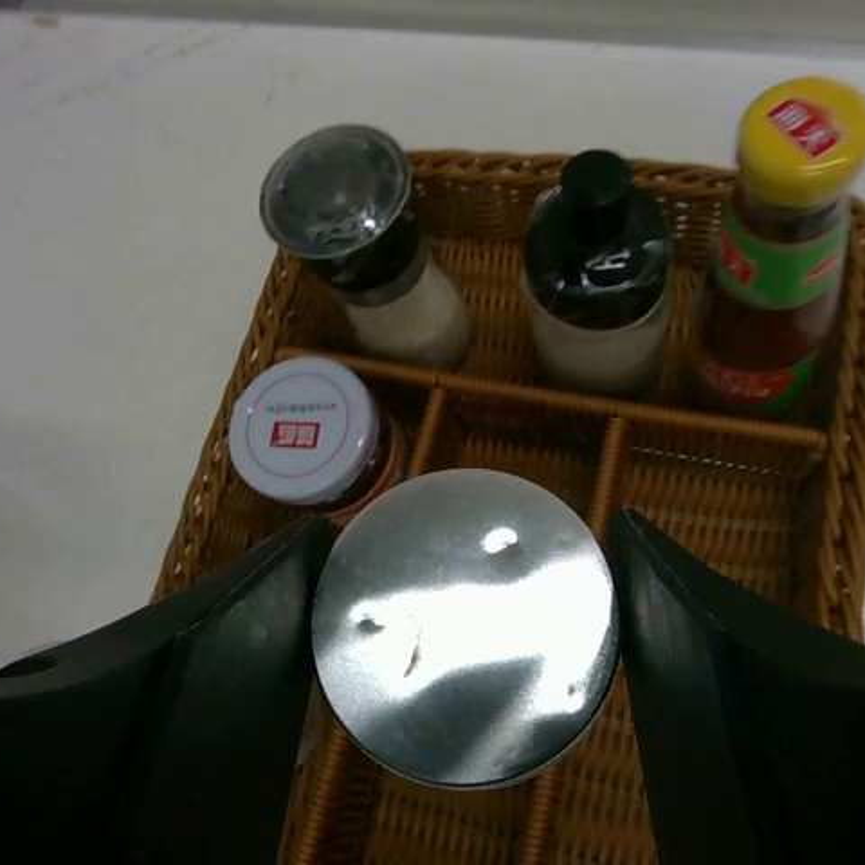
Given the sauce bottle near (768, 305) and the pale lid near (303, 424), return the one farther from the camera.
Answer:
The pale lid
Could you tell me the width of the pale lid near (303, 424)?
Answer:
Around 6.0 centimeters
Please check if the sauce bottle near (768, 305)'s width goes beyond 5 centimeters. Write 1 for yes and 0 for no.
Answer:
0
